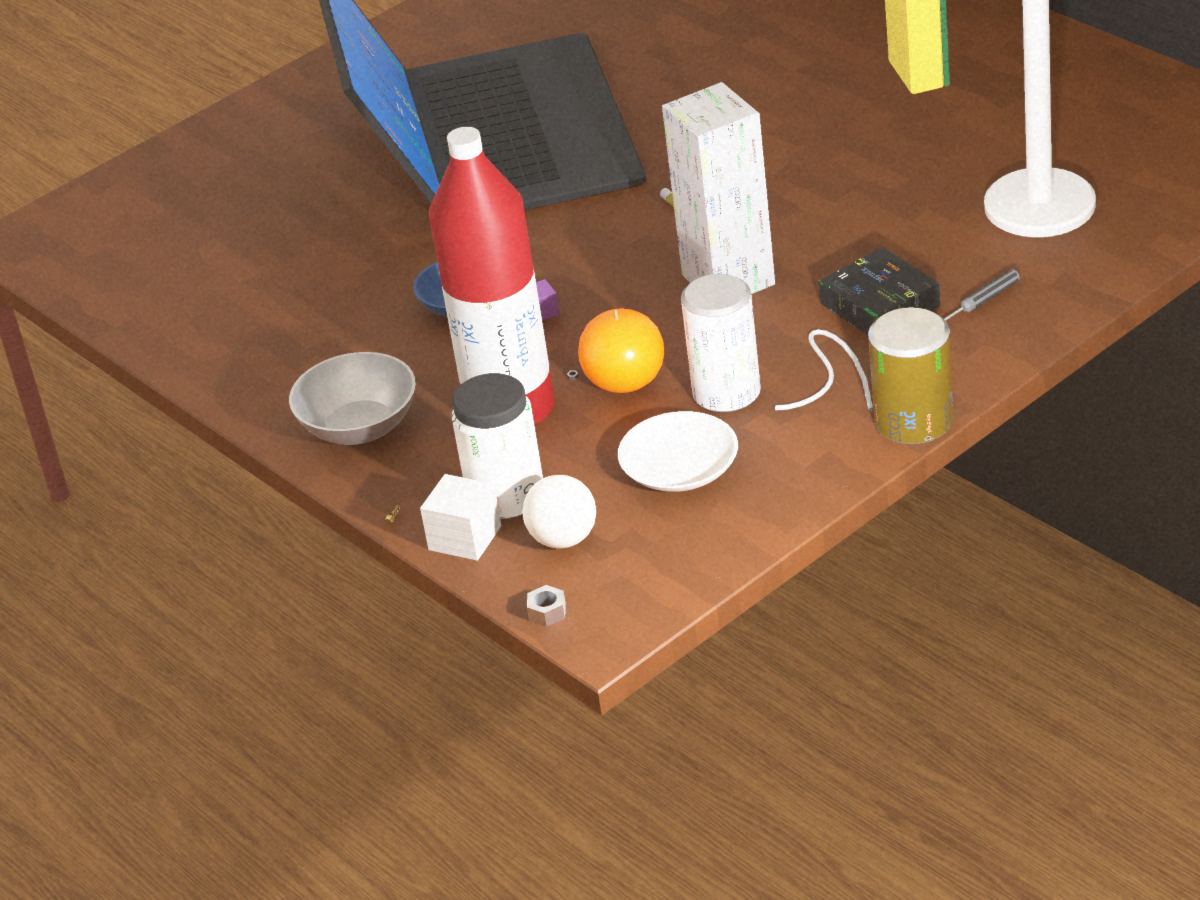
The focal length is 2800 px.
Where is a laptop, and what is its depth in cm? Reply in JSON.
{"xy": [500, 93], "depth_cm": 316.1}
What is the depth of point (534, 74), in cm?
318.6
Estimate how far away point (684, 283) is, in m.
2.857
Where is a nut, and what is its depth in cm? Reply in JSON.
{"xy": [545, 599], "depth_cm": 249.6}
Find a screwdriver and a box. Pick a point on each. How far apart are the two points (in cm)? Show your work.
Screwdriver: pixel (987, 292), depth ≈ 276.5 cm
Box: pixel (719, 187), depth ≈ 273.5 cm
Difference in the image plane ≈ 28.4 cm
Depth difference = 276.5 - 273.5 = 3.0 cm
Straight-line distance = √(difference in the image plane² + depth difference²) = √(28.4² + 3.0²) = 28.6 cm
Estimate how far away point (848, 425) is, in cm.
264.8
